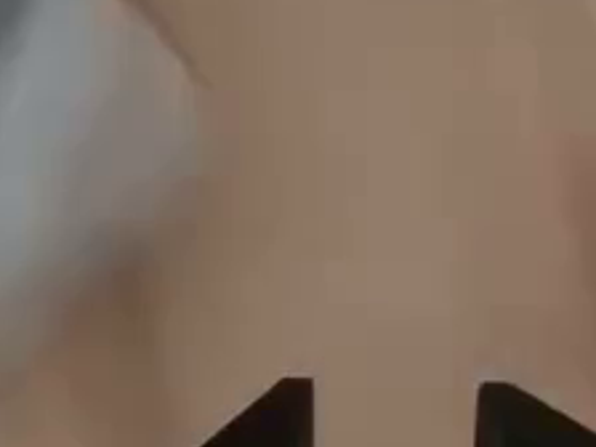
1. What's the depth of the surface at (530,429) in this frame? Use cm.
Somewhere near 8.8 centimetres.
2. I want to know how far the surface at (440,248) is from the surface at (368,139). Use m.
Approximately 0.034 metres.
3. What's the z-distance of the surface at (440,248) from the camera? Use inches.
Its depth is about 8.5 inches.
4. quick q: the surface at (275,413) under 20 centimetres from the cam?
yes
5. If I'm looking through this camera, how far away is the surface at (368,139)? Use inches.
It's 8.8 inches away.
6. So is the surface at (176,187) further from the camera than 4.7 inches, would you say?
yes
